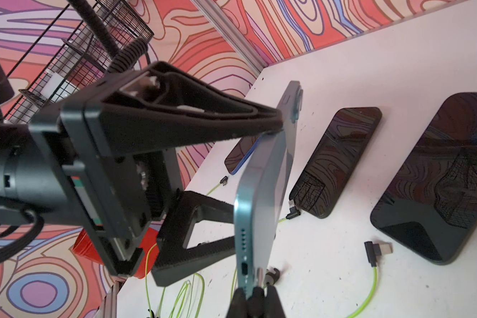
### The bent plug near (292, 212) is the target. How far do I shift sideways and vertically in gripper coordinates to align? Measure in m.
Go 0.043 meters right and 0.107 meters down.

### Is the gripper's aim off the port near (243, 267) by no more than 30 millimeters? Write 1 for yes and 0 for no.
1

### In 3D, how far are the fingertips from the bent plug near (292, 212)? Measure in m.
0.225 meters from the fingertips.

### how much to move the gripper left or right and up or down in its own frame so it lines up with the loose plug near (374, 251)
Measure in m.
It's 0.103 meters right and 0.075 meters down.

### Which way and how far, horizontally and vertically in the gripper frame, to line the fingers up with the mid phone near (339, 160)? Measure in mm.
Go 101 millimeters right and 46 millimeters down.

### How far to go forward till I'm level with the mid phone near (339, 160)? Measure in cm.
About 21.2 centimeters along the axis.

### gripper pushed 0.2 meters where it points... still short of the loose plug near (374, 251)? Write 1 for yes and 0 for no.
0

